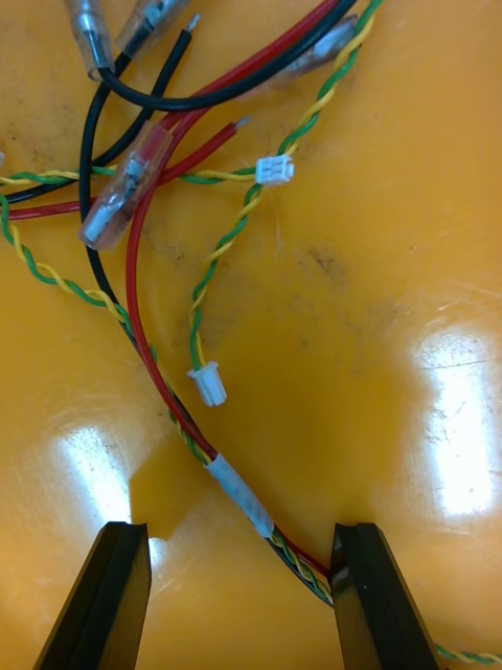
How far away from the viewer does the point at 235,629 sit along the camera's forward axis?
4.58 inches

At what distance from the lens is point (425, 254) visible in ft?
0.252

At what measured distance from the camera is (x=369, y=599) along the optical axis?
0.078 m

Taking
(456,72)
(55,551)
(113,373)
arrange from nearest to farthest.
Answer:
(456,72) < (113,373) < (55,551)

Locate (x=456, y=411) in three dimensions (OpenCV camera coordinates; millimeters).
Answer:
(45, 16, 86)

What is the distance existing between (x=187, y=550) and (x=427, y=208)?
9.9 centimetres

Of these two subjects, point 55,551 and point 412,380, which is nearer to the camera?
point 412,380

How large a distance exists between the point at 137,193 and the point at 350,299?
0.145 ft

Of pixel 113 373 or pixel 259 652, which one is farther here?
pixel 259 652

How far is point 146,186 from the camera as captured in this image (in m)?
0.072

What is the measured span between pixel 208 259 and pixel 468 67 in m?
0.053

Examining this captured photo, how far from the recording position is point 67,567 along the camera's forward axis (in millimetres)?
115

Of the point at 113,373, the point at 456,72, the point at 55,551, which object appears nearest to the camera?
the point at 456,72

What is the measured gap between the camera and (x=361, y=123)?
0.070 m

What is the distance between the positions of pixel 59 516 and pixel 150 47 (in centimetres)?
11.0

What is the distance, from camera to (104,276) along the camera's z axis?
8.2cm

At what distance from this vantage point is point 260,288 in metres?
0.082

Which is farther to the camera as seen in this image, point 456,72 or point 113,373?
point 113,373

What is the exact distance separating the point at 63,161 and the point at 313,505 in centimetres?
9.2

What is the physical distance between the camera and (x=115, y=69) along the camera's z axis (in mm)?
69

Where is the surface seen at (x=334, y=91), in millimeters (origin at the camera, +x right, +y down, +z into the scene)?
(15, -38, 65)

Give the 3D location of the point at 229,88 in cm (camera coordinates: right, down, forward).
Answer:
(-0.2, -3.9, 6.5)

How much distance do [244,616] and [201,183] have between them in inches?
4.46
